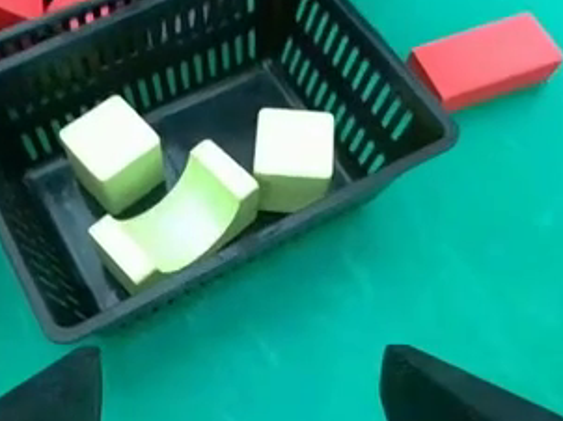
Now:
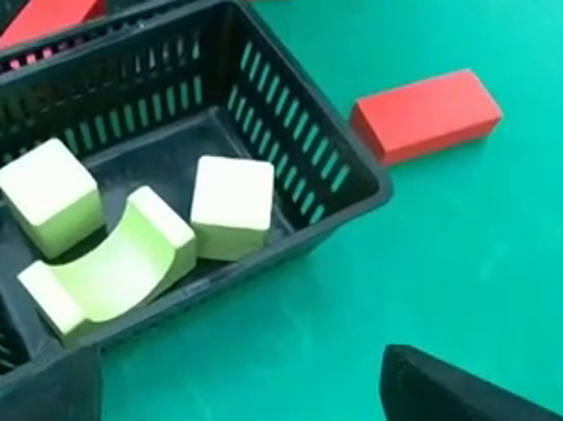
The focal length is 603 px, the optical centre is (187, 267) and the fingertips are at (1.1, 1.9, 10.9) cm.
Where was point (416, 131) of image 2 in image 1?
[474, 77]
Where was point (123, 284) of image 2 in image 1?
[189, 236]
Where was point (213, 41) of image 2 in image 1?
out of view
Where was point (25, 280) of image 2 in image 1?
[95, 233]
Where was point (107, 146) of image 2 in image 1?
[164, 102]
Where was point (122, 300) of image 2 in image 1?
[187, 252]
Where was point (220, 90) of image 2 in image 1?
[275, 42]
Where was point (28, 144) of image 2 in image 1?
[89, 102]
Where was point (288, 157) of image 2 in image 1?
[345, 107]
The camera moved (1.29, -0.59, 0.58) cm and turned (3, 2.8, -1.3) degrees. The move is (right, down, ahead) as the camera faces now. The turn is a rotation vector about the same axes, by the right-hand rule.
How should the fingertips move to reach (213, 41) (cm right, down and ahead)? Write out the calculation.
Match in image 1: out of view, so can't triangulate
Estimated depth ≈ 25.1 cm
Right of the camera = (x − centre x) × depth ÷ focal length = (213 − 187) × 25.1 ÷ 603 = 1.1 cm
Down from the camera = (y − centre y) × depth ÷ focal length = (41 − 267) × 25.1 ÷ 603 = -9.4 cm
From the fingertips = (right, down, depth) − fingertips = (1.1, -9.4, 25.1) − (1.1, 1.9, 10.9) = (0.0, -11.3, 14.2) cm
Between the fingers? no
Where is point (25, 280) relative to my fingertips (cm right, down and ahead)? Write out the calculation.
Match in image 1: (95, 233)
Lens distortion: small
With the camera's turn undone = (95, 233) rotated by (-3, -2.8, 1.3) degrees = (65, 262)
Parallax in x = 65 − 25 = 40 px
Pixels from centre = 65 − 187 = -122 px
Depth = (focal length × move right − pixels from centre × move ahead) ÷ parallax = (603 × 1.29 − (-122) × 0.58) ÷ 40 = (777.87 − (-70.76)) ÷ 40 = 848.63 ÷ 40 = 21.2 cm
Right of the camera = (x − centre x) × depth ÷ focal length = (25 − 187) × 21.2 ÷ 603 = -5.7 cm
Down from the camera = (y − centre y) × depth ÷ focal length = (280 − 267) × 21.2 ÷ 603 = 0.5 cm
From the fingertips = (right, down, depth) − fingertips = (-5.7, 0.5, 21.2) − (1.1, 1.9, 10.9) = (-6.8, -1.4, 10.3) cm
Between the fingers? no
